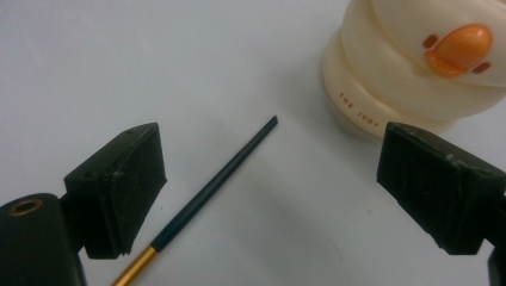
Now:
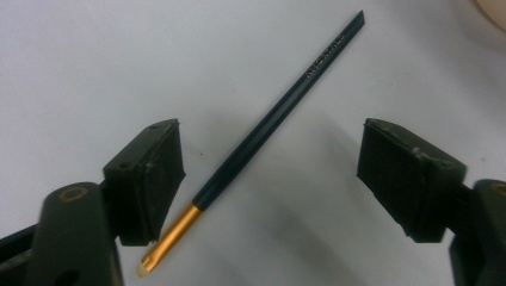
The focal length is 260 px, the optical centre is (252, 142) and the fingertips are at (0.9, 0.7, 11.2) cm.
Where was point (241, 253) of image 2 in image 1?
out of view
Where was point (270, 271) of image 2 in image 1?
out of view
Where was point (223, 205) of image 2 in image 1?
[176, 251]
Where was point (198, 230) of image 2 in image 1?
[152, 271]
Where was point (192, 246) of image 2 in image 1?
[148, 284]
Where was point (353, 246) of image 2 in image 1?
out of view
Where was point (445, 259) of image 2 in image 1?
out of view
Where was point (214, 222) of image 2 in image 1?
[167, 263]
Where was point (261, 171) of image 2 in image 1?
[210, 219]
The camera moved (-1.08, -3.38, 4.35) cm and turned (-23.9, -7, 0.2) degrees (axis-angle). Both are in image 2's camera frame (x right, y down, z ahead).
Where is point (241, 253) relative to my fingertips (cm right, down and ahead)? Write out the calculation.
Match in image 1: out of view, so can't triangulate
Estimated depth ≈ 11.8 cm
Right of the camera = (x − centre x) × depth ÷ focal length = (241 − 252) × 11.8 ÷ 260 = -0.5 cm
Down from the camera = (y − centre y) × depth ÷ focal length = (253 − 142) × 11.8 ÷ 260 = 5.0 cm
From the fingertips = (right, down, depth) − fingertips = (-0.5, 5.0, 11.8) − (0.9, 0.7, 11.2) = (-1.4, 4.3, 0.6) cm
Would the fingertips close on that exact spot? no
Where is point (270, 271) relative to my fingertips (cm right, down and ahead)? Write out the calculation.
Match in image 1: out of view, so can't triangulate
Estimated depth ≈ 11.8 cm
Right of the camera = (x − centre x) × depth ÷ focal length = (270 − 252) × 11.8 ÷ 260 = 0.8 cm
Down from the camera = (y − centre y) × depth ÷ focal length = (271 − 142) × 11.8 ÷ 260 = 5.9 cm
From the fingertips = (right, down, depth) − fingertips = (0.8, 5.9, 11.8) − (0.9, 0.7, 11.2) = (-0.1, 5.2, 0.6) cm
Would the fingertips close on that exact spot? no
